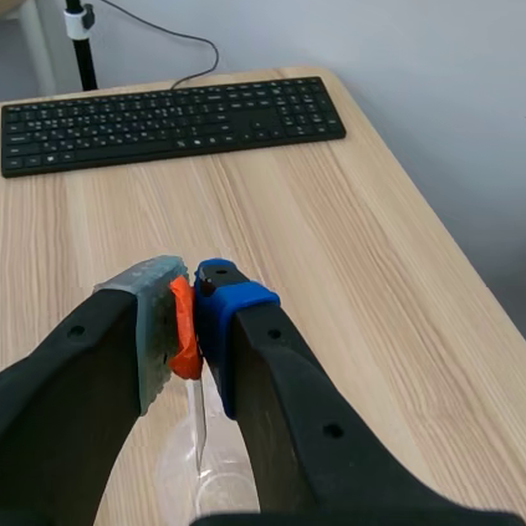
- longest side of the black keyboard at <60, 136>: 16 inches
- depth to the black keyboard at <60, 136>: 22 inches
